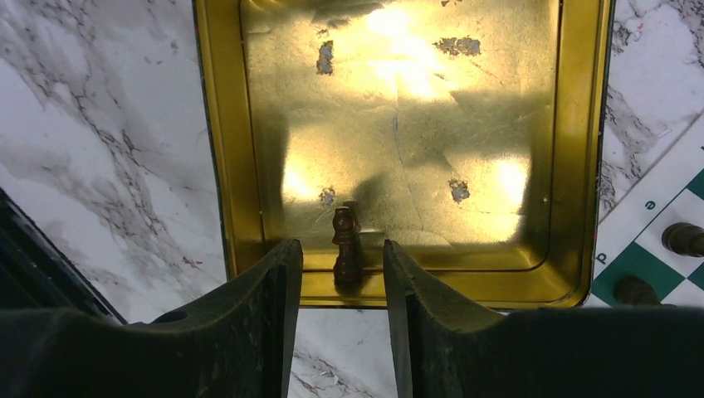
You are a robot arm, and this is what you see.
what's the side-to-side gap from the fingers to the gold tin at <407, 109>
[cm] 3.5 cm to the right
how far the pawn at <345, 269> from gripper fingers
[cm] 6.3 cm
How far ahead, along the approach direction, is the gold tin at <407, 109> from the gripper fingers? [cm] 8.7 cm
